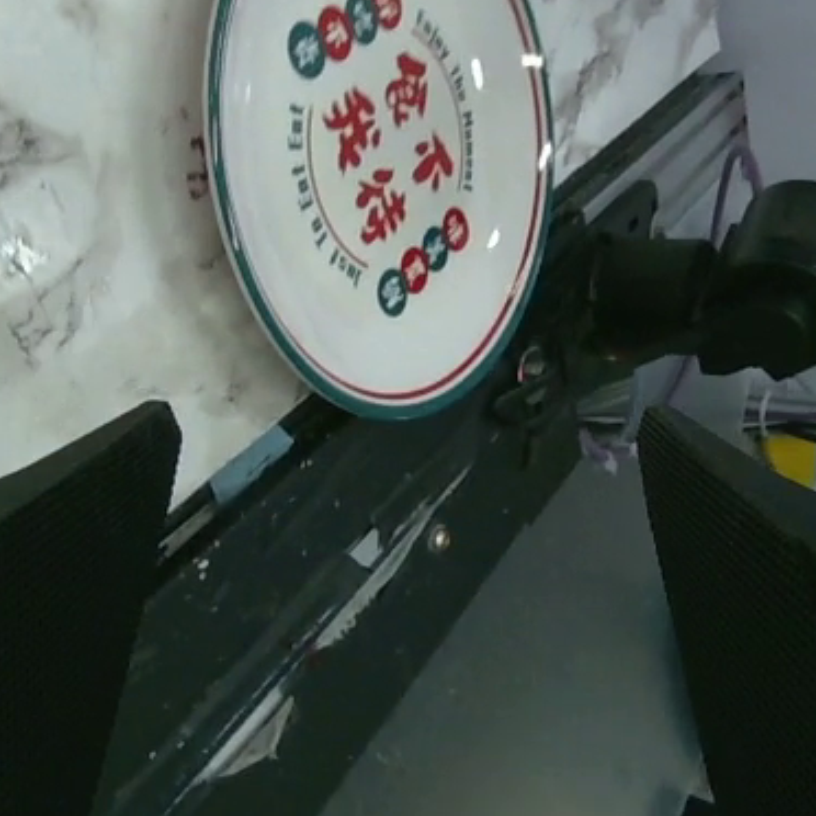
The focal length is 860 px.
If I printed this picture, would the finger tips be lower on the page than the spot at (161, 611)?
No.
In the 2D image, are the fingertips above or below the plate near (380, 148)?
Below.
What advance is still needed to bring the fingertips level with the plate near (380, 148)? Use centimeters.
About 17.0 cm.
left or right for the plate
Left.
